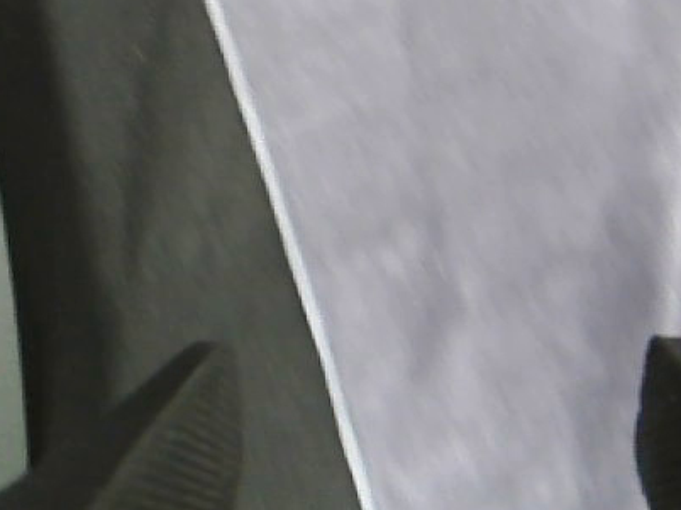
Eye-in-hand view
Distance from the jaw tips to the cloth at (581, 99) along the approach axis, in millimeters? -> 261
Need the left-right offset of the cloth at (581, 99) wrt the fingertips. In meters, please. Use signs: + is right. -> +0.069
